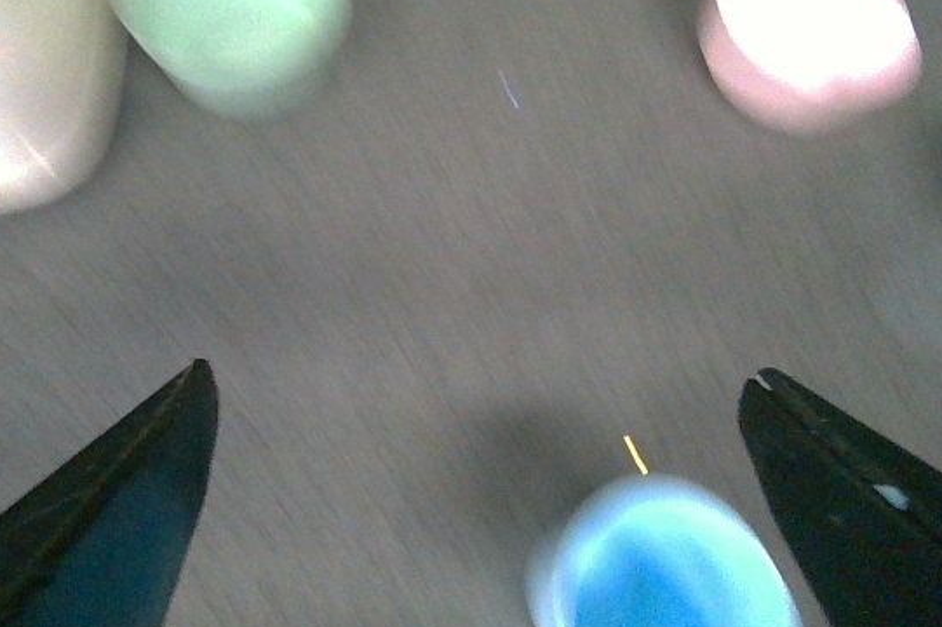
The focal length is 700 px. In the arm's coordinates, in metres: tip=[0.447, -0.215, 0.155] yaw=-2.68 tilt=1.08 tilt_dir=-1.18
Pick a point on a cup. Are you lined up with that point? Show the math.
Cup: pixel (653, 568)
Where the gripper would land if lowered straight down: (353, 571)
Offset right in the picture ≈ 0.119 m
Offset up in the picture ≈ 0.000 m
Picture right, in the arm's axes = (cos(yaw), sin(yaw)) = (cos(-2.68), sin(-2.68)) = (-0.895, -0.445)
Picture up, in the arm's axes = (-sin(yaw), cos(yaw)) = (0.445, -0.895)
Move = offset right × picture right + offset up × picture up = 0.119 × (-0.895, -0.445) + 0.000 × (0.445, -0.895) = (-0.107, -0.053) m
Goal = tip + move = (0.447, -0.215) + (-0.107, -0.053) = (0.340, -0.268) m
Length of the move = √((-0.107)² + (-0.053)²) = 0.119 m
Lined up (within 0.02 m)? 0.119 ≥ 0.02, so no
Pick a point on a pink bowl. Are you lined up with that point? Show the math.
Pink bowl: pixel (808, 42)
Where the gripper would land if lowered straight down: (353, 571)
Offset right in the picture ≈ 0.260 m
Offset up in the picture ≈ 0.295 m
Picture right, in the arm's axes = (cos(yaw), sin(yaw)) = (cos(-2.68), sin(-2.68)) = (-0.895, -0.445)
Picture up, in the arm's axes = (-sin(yaw), cos(yaw)) = (0.445, -0.895)
Move = offset right × picture right + offset up × picture up = 0.260 × (-0.895, -0.445) + 0.295 × (0.445, -0.895) = (-0.101, -0.380) m
Goal = tip + move = (0.447, -0.215) + (-0.101, -0.380) = (0.346, -0.595) m
Length of the move = √((-0.101)² + (-0.380)²) = 0.393 m
Lined up (within 0.02 m)? 0.393 ≥ 0.02, so no
